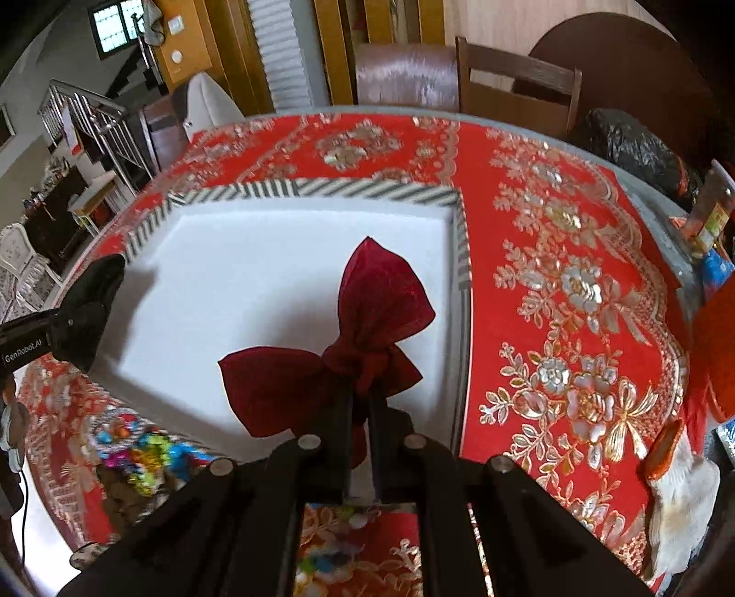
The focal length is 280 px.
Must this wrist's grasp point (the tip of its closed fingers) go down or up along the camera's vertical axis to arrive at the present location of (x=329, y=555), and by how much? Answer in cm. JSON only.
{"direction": "down", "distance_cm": 9.6}

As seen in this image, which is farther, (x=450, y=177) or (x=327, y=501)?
(x=450, y=177)

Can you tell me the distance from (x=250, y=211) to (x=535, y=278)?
0.914 feet

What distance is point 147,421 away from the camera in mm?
127

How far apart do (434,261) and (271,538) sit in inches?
8.02

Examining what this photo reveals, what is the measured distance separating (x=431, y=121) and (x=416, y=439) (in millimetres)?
470

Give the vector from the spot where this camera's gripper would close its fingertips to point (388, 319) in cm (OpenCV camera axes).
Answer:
(1.3, -3.4, -1.4)

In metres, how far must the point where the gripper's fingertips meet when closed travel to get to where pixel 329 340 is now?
0.059

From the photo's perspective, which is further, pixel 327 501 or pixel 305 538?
pixel 305 538

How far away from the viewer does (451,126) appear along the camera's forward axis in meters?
0.361

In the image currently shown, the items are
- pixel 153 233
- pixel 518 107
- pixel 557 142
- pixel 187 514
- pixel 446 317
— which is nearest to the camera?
pixel 187 514

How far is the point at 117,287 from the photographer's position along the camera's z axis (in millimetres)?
178

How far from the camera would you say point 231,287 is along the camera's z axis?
21.7 centimetres

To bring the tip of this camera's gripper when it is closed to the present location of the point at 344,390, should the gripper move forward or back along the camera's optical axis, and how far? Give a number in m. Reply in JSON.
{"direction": "back", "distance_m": 0.024}

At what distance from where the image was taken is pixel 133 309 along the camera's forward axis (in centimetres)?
22.1

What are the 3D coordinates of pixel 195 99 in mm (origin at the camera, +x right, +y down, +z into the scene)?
(-541, -728, 629)

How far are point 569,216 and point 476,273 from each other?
16.7cm

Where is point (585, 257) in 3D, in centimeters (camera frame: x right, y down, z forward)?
(22.1, -5.4, 19.8)

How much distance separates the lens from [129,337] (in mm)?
203

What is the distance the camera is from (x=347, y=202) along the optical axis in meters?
0.242

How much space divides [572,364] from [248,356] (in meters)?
0.202

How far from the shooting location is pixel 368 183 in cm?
22.3

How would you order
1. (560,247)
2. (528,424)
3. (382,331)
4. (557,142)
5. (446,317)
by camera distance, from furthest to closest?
(557,142), (560,247), (446,317), (528,424), (382,331)

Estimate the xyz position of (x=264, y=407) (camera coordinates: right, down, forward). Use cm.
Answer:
(-4.1, 4.2, 11.8)

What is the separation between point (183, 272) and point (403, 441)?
10.08 inches

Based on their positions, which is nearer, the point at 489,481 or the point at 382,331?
the point at 489,481

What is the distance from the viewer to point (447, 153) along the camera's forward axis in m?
0.312
